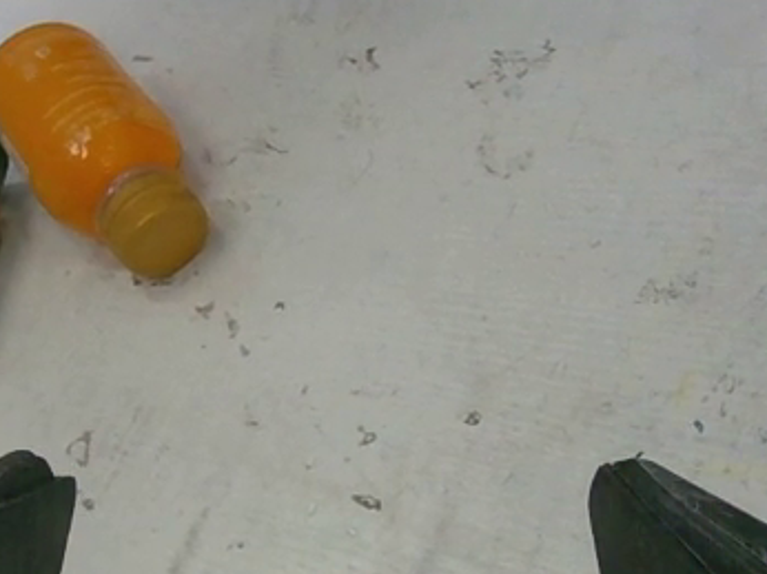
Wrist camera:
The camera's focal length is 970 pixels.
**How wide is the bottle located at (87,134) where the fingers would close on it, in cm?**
6.1

